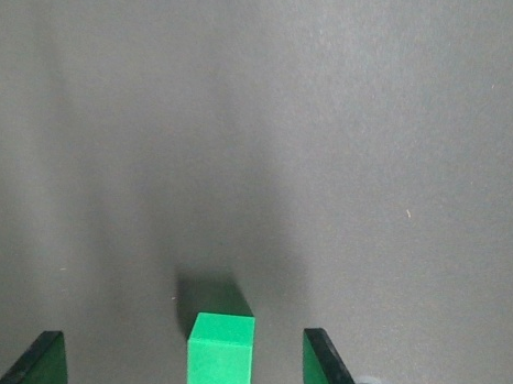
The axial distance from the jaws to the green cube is 6 cm.
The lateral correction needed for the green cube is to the right.
